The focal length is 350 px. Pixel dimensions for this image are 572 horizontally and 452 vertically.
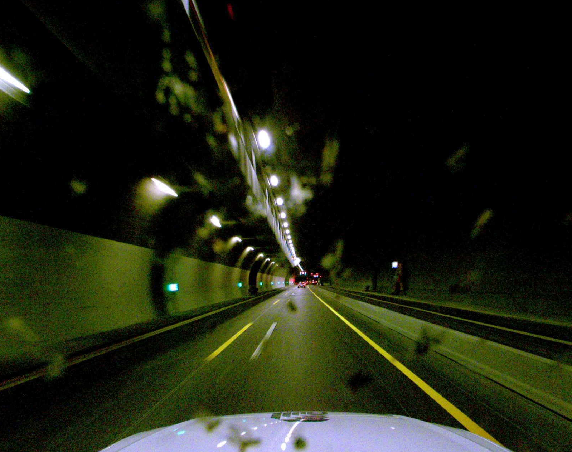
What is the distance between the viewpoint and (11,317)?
7.73 metres

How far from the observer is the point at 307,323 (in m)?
12.1

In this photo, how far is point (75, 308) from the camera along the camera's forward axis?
32.7 feet

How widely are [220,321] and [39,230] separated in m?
6.98

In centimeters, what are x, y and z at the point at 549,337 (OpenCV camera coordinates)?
(675, 278, 838)

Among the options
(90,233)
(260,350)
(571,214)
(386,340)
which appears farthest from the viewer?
(571,214)

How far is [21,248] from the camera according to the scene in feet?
27.0

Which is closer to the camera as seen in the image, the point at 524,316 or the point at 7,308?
the point at 7,308

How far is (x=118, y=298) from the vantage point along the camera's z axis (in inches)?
488

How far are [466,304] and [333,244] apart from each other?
36.2 metres

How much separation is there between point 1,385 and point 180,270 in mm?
13927

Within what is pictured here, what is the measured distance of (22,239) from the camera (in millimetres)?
8260

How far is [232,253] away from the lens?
97.5 feet

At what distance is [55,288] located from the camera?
9.31 metres

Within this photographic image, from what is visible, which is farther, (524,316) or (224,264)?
(224,264)

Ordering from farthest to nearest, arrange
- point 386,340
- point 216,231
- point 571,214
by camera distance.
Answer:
point 216,231 → point 571,214 → point 386,340

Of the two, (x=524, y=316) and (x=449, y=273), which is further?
(x=449, y=273)

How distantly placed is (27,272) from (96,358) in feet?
10.4

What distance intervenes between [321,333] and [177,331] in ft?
15.2

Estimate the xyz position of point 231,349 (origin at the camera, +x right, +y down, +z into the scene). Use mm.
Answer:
(-1236, 2766, 7617)

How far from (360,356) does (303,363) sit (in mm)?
1222

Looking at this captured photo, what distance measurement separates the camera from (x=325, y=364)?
600 cm

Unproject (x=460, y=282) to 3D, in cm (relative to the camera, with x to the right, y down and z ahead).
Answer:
(1118, 350, 2155)
